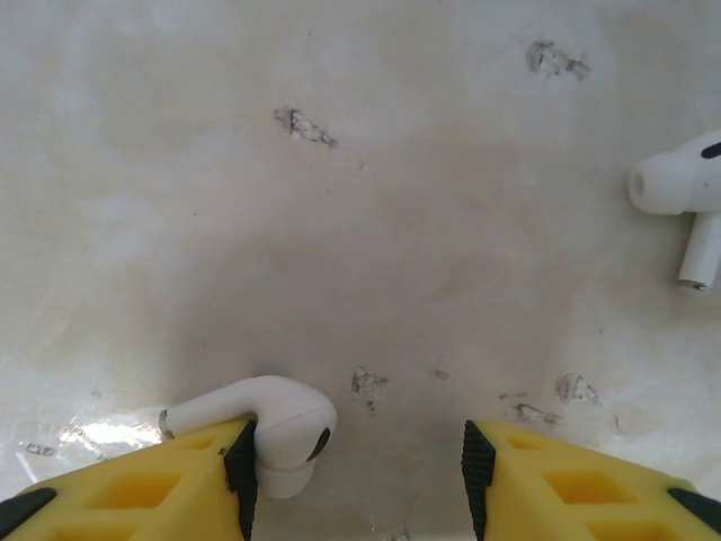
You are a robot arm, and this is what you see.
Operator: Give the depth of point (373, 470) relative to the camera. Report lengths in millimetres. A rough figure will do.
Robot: 96 mm
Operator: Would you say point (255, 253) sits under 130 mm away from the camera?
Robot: yep
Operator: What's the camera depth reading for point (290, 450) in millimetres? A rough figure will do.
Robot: 85 mm
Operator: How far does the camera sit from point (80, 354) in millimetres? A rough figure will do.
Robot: 89 mm
